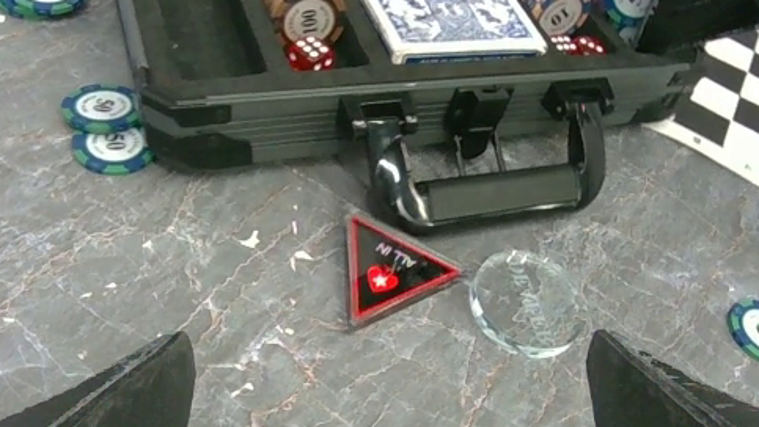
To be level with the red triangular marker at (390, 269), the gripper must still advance 12cm.
